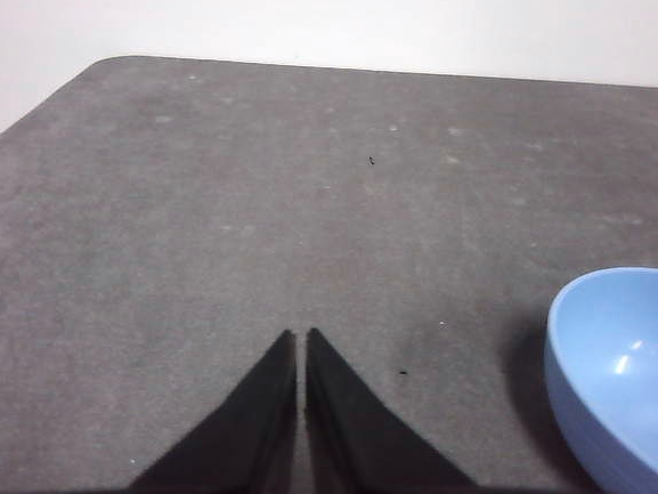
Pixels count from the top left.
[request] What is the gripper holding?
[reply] Nothing.
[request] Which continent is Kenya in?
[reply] Kenya is in Africa.
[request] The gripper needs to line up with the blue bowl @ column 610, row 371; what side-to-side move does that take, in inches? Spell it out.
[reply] six inches right
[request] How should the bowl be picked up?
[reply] Grip it by the rim with one finger inside and one outside, and keep it level.
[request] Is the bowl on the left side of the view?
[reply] No, the bowl is on the right side, partly cut off by the edge.
